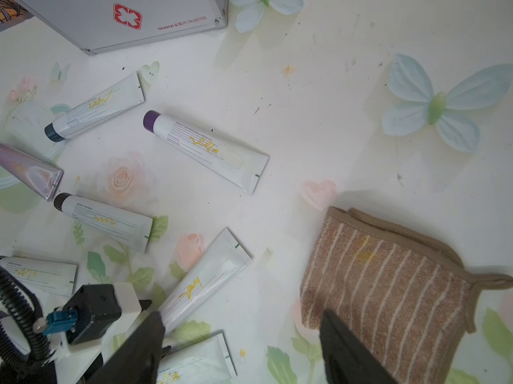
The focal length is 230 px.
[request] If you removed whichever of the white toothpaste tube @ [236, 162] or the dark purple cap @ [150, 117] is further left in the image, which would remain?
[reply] the white toothpaste tube
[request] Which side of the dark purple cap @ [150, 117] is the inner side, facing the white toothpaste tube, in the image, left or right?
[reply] right
